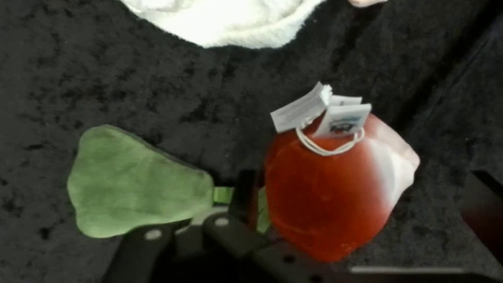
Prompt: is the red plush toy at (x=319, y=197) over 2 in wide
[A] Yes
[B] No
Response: [A] Yes

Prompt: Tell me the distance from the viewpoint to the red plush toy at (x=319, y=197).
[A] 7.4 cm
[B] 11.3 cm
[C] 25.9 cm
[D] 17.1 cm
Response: [D] 17.1 cm

